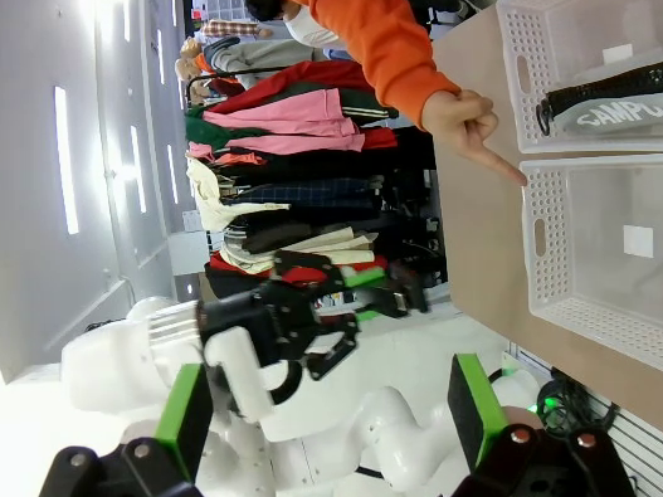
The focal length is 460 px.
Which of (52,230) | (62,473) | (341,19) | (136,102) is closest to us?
(62,473)

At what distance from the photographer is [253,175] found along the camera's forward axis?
1850mm

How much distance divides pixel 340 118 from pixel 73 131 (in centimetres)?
235.6

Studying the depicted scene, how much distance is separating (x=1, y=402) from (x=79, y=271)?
158.5 cm

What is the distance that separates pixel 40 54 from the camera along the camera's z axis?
2.430 metres

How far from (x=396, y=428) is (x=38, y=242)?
7.978ft

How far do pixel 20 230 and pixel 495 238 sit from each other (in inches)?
95.54

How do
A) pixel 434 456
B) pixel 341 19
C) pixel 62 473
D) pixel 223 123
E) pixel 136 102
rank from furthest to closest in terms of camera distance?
1. pixel 136 102
2. pixel 223 123
3. pixel 434 456
4. pixel 341 19
5. pixel 62 473

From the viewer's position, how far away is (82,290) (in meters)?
2.903

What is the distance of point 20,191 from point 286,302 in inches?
97.55

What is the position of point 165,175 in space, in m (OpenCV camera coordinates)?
(-2.074, -0.906, 5.397)

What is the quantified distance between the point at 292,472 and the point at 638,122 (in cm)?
82.7

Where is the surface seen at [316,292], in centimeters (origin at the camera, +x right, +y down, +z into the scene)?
(-1.4, 4.2, 43.4)

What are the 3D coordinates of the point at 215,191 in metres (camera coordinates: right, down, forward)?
(-0.481, -0.234, 1.845)

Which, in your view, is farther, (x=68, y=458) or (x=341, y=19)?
(x=341, y=19)

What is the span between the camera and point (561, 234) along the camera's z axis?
1.916ft

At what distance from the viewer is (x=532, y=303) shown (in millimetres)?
586

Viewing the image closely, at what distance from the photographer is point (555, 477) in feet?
0.289

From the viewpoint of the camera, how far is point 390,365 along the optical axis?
2.043 meters

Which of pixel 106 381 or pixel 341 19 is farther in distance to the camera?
pixel 341 19

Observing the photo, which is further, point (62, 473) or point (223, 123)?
point (223, 123)

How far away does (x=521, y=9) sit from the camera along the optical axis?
520 millimetres

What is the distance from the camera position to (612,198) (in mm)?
491
